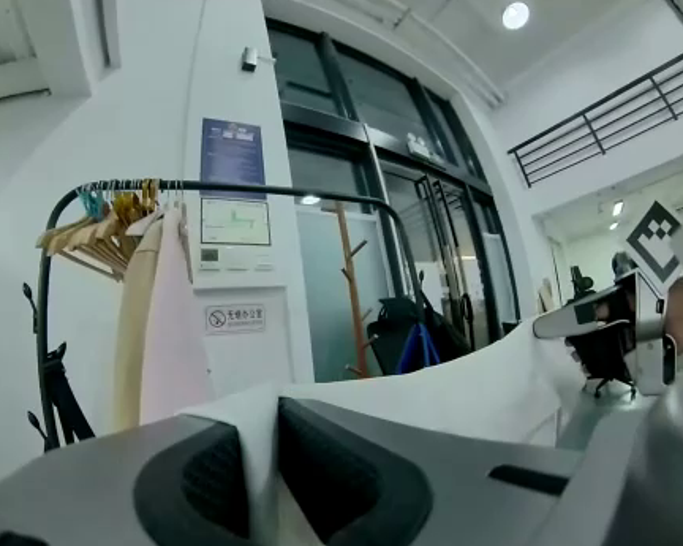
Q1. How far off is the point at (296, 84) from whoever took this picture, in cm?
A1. approx. 202.4 centimetres

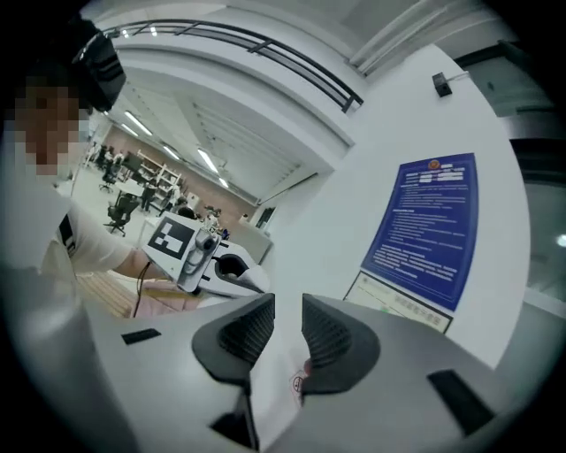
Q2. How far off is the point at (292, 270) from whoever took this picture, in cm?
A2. approx. 81.2 centimetres

